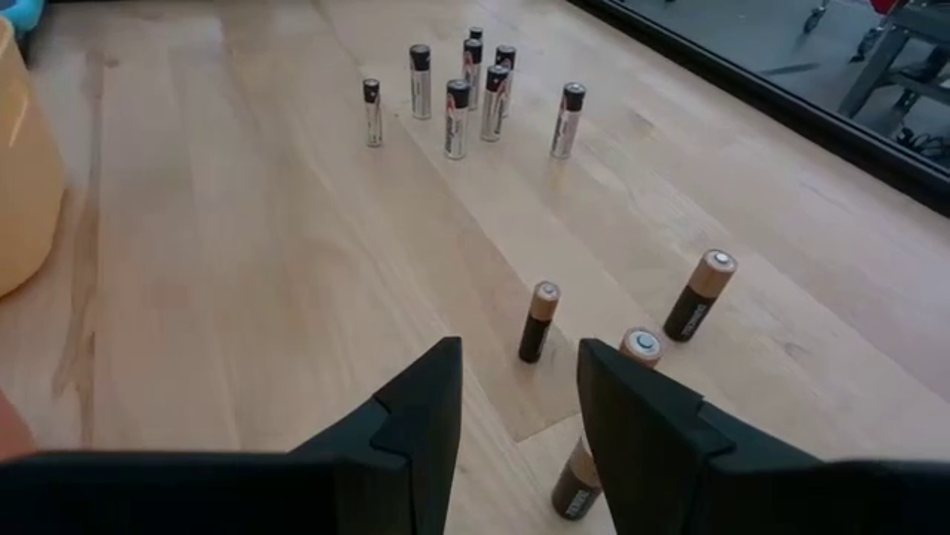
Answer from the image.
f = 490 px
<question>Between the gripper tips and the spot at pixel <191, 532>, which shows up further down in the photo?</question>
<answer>the spot at pixel <191, 532></answer>
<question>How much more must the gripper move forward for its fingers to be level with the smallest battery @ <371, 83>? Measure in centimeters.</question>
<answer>21.5 cm</answer>
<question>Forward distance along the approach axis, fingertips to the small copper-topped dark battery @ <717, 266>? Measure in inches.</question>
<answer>3.3 in</answer>
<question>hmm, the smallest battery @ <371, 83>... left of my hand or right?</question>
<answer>left</answer>
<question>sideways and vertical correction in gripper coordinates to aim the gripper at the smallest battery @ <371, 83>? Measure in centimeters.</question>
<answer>left by 7.6 cm, up by 6.0 cm</answer>
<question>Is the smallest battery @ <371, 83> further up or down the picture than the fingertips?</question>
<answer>up</answer>
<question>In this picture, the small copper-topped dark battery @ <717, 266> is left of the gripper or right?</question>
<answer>right</answer>
